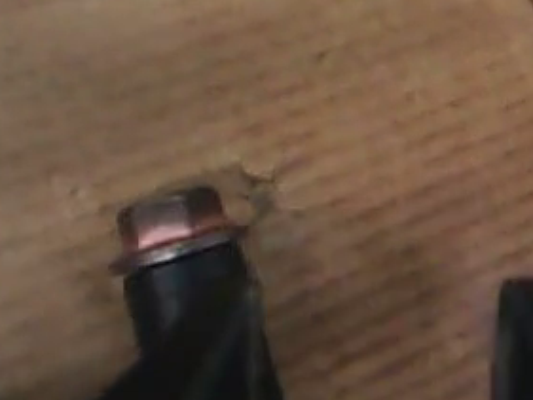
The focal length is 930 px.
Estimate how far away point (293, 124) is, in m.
0.157
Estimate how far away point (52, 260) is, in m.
0.141
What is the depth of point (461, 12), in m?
0.172
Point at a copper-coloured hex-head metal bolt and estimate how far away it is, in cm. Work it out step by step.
Position in the image: (165, 224)
Edge pixels: (122, 240), (223, 206)
Apparent size = sqrt((223 - 122)^2 + (240 - 206)^2) = 107 px
True size ≈ 1.5 cm
Depth = focal length * true size / apparent size = 930 * 1.5 / 107 = 13.0 cm
